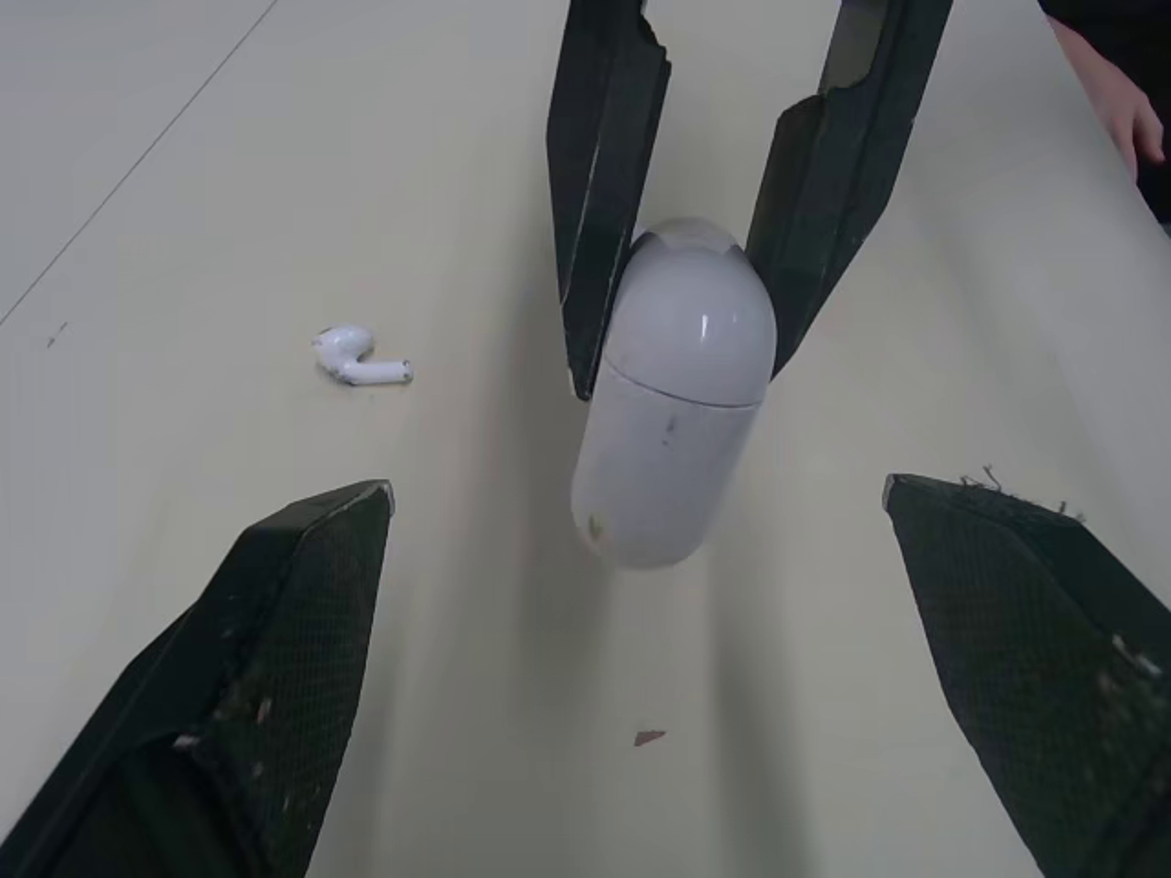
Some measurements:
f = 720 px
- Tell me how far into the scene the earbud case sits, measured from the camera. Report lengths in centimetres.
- Approx. 8.3 centimeters.
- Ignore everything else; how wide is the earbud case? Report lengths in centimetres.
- Approx. 2.0 centimeters.
